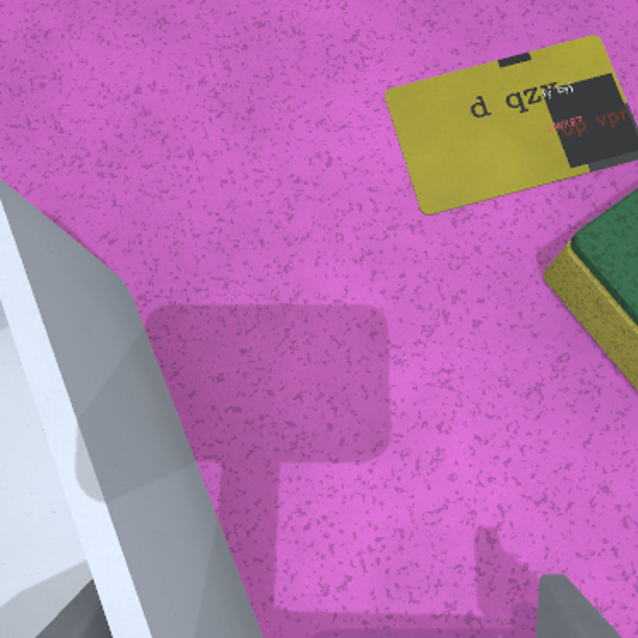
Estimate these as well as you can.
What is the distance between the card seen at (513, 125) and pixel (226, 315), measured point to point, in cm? 12.8cm.
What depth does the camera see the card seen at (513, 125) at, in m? 0.222m.
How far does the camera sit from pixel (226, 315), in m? 0.212m.
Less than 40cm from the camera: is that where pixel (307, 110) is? Yes.
